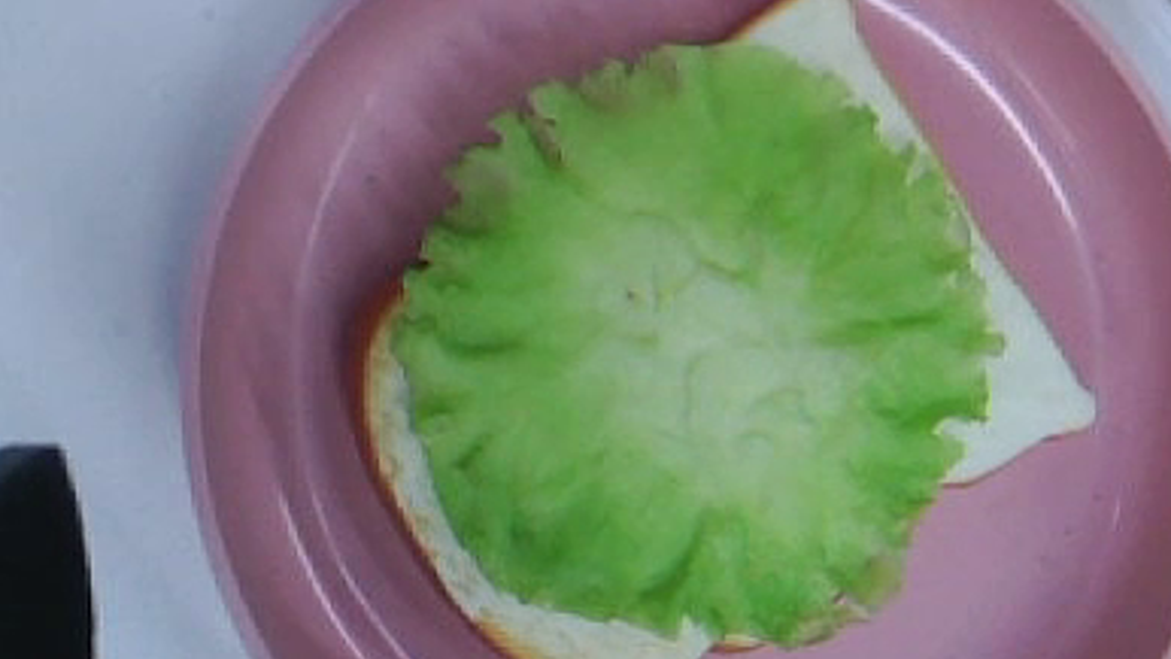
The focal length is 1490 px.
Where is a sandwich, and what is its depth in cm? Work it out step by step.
Position in the image: (708, 329)
Endpoints: (406, 533), (957, 195)
Span in pixels = √((957 − 406)² + (533 − 195)²) = 646 px
Physical span ≈ 12.8 cm
Distance = focal length × physical span / span in pixels = 1490 × 12.8 / 646 = 29.5 cm
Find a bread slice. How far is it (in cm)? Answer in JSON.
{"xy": [1036, 399], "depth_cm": 31.0}
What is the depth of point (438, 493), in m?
0.28
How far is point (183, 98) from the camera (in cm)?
30.7
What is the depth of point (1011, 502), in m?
0.33
